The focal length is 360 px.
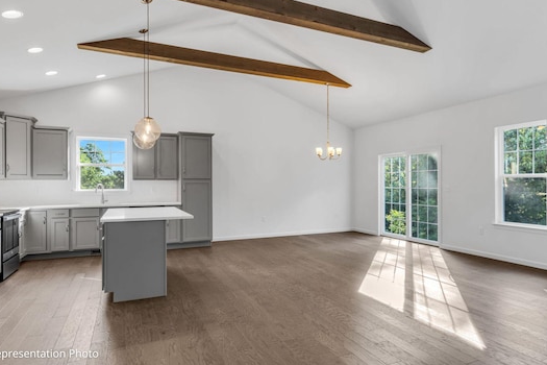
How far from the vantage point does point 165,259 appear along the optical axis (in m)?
4.02

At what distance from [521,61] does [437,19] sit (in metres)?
1.32

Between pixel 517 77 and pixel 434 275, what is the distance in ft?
9.97

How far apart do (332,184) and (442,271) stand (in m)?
4.25

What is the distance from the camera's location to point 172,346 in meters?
2.76

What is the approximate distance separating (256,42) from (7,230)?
15.0 ft

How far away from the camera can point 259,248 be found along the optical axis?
6819 millimetres

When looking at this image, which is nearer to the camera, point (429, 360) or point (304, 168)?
point (429, 360)

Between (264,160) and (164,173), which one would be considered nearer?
(164,173)

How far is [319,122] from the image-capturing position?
8761 millimetres

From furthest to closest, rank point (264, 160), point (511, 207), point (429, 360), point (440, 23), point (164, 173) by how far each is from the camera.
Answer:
point (264, 160) > point (164, 173) > point (511, 207) > point (440, 23) > point (429, 360)

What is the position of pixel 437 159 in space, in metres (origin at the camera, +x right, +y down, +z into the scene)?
(3.13, -0.45, 6.74)

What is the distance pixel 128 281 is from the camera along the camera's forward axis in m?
3.89

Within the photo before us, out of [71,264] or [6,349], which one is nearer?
[6,349]

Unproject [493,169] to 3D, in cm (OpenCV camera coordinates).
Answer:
(354, -21, 565)

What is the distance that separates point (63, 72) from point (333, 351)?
5638 millimetres

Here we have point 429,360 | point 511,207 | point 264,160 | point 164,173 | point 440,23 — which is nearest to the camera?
point 429,360

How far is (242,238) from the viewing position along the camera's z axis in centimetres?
788

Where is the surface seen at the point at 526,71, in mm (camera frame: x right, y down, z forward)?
(3455, -1514, 4765)

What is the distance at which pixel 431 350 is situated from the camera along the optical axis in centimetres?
260

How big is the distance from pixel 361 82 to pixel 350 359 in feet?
17.2

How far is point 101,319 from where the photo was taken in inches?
132

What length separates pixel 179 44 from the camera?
591cm
